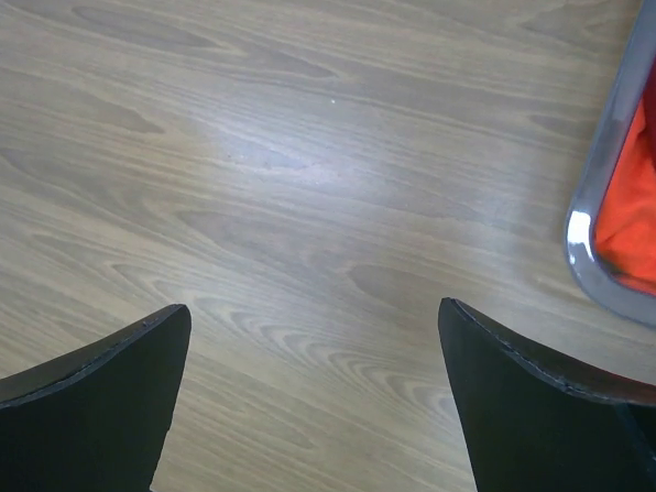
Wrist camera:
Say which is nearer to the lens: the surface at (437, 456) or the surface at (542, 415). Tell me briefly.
The surface at (542, 415) is nearer.
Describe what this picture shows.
A gripper's two dark fingers are over a mostly bare wood-grain surface, with part of a grey-rimmed container holding bright orange-red cloth at the right edge.
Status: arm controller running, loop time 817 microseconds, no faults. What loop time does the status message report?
The reported loop time is 817 microseconds.
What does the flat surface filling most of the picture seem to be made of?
Wood or wood-look laminate
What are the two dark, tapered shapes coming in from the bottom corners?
The gripper's fingers
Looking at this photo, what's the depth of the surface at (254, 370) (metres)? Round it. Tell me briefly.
Approximately 0.36 m.
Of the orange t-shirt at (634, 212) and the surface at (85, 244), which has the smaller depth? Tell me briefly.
Going with the orange t-shirt at (634, 212).
